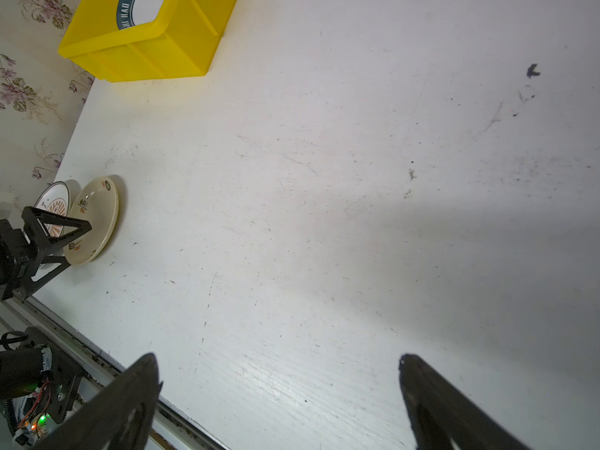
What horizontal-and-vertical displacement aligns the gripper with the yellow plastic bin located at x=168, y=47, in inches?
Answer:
6.1 left, then 5.4 up
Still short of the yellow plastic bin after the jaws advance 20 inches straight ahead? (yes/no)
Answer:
No.
